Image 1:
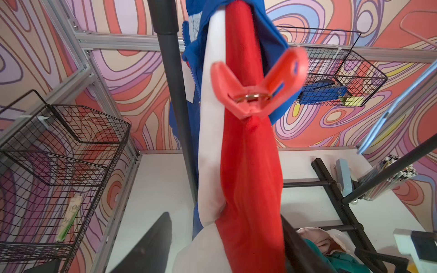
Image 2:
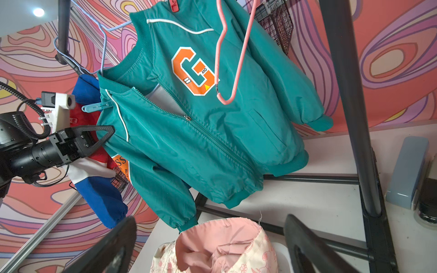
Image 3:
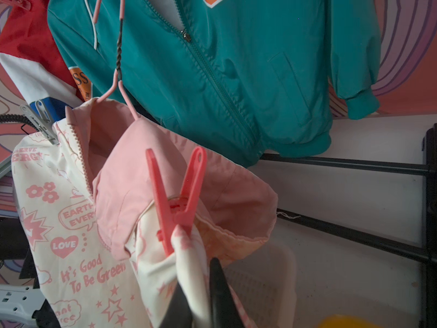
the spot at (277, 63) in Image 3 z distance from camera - 31.0 centimeters
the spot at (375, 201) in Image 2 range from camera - 29.1 centimeters
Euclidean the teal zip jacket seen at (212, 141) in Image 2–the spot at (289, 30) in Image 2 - 36.3 centimeters
